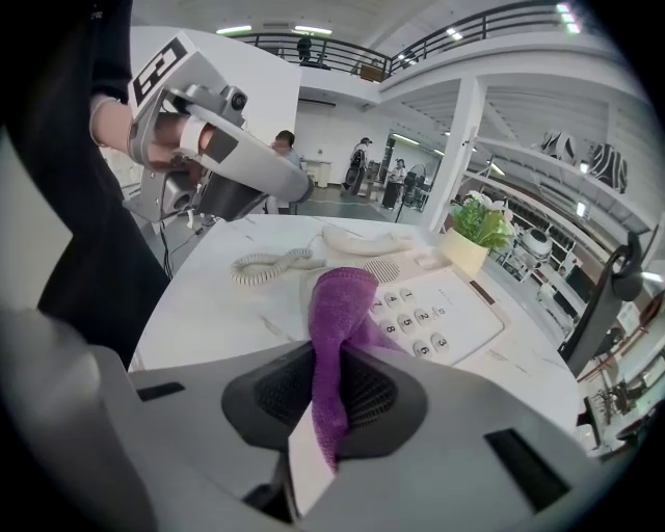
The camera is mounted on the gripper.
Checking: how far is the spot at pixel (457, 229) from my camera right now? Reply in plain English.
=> Close to 0.320m.
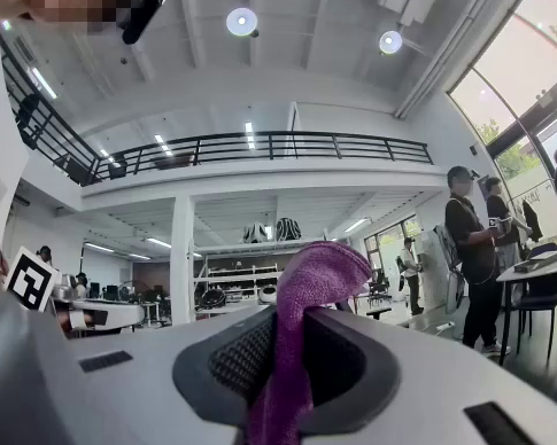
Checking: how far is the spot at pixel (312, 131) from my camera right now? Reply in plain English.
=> Close to 3.232m.
